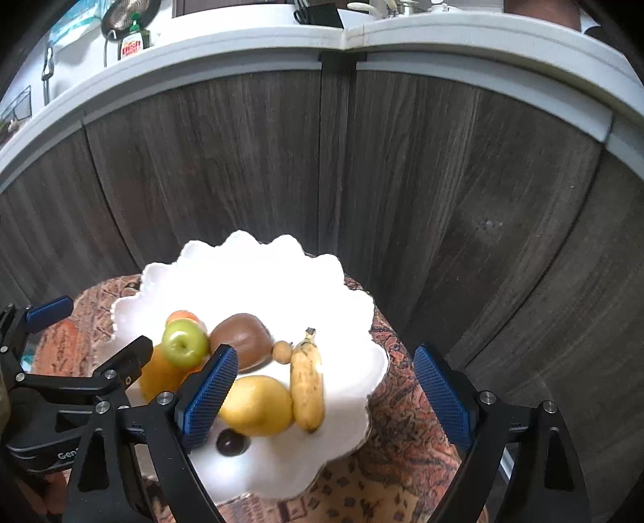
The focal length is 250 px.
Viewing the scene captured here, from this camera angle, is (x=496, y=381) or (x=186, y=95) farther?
(x=186, y=95)

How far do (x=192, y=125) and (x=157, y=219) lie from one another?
0.178 meters

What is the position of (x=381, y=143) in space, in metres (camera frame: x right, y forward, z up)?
(0.077, 0.303, 0.184)

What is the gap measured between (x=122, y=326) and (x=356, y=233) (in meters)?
0.403

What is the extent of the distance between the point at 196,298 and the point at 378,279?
0.290 meters

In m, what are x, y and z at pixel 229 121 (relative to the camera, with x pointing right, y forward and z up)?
(-0.149, 0.307, 0.239)

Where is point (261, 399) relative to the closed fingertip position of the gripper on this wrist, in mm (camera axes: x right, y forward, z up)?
(-49, 37, -56)

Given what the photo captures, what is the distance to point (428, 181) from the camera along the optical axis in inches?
9.76

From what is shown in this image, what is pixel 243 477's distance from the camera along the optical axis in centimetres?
13.7

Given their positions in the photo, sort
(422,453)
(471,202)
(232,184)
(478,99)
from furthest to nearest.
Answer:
(232,184) > (471,202) > (422,453) > (478,99)

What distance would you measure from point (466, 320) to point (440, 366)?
195mm

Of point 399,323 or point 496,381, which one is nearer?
point 496,381

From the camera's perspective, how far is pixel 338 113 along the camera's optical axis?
1.192 ft

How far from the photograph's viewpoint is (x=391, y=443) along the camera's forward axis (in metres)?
0.185

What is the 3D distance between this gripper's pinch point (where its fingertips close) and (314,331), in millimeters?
128

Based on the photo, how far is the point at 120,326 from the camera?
19.8cm

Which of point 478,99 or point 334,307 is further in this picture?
point 334,307

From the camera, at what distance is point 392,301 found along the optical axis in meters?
0.396

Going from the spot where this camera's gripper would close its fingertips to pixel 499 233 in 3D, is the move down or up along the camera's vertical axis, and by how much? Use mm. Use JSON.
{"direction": "up", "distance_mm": 76}

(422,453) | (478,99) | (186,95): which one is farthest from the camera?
(186,95)

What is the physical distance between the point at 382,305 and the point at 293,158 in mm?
301

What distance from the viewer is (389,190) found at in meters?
0.324

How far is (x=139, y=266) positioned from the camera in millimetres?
400

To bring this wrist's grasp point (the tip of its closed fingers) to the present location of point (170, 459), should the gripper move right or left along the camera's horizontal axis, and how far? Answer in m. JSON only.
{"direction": "left", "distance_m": 0.043}

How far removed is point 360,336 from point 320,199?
338 mm

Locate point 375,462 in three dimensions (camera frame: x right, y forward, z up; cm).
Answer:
(4.1, 15.9, -15.1)

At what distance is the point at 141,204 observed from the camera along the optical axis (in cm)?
32.9
